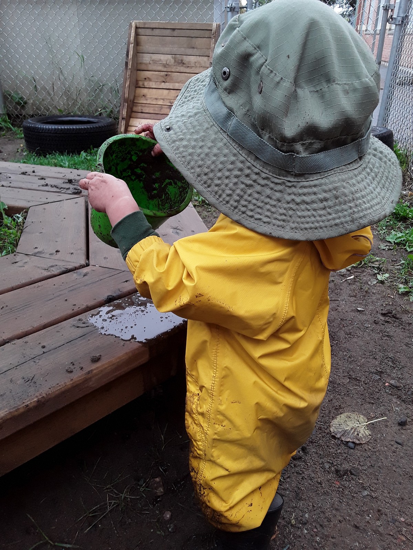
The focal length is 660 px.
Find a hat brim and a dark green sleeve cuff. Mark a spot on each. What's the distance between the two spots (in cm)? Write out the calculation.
Hat brim: at (270, 184), depth: about 82.1 cm
Dark green sleeve cuff: at (131, 231), depth: about 90.0 cm
Difference in the image plane: about 19.1 cm
Depth difference = 90.0 - 82.1 = 7.9 cm
Straight-line distance = sqrt(difference in the image plane^2 + depth difference^2) = sqrt(19.1^2 + 7.9^2) = 20.7 cm
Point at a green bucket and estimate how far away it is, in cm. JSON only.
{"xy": [141, 182], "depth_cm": 118.4}
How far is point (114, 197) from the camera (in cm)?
91.7
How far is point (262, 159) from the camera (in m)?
0.82
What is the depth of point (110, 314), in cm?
113.3
